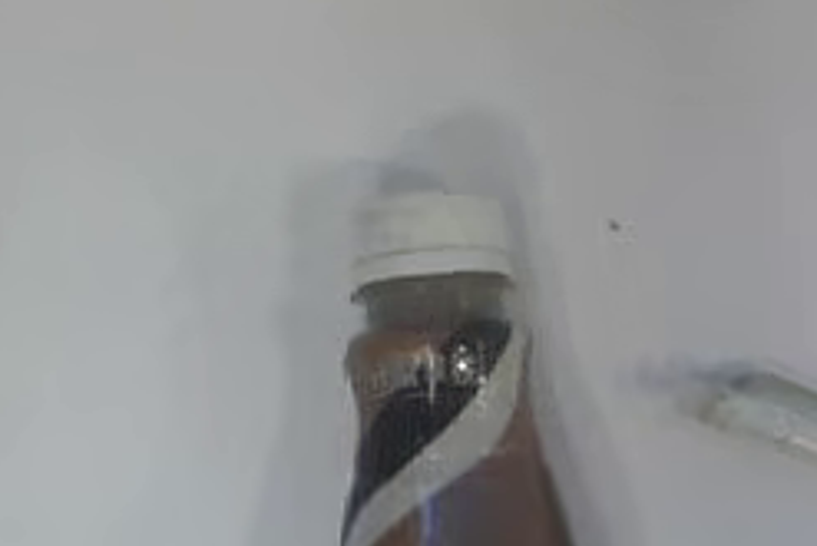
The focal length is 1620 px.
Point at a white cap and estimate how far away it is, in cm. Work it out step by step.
Location: (421, 229)
Opposite edges: (361, 243), (506, 230)
Size in the image = sqrt((506 - 361)^2 + (243 - 230)^2) = 146 px
Actual size: about 2.8 cm
Distance = focal length * actual size / size in the image = 1620 * 2.8 / 146 = 31.1 cm
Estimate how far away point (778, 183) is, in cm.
35.5
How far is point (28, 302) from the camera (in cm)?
34.2
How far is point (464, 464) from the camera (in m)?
0.31
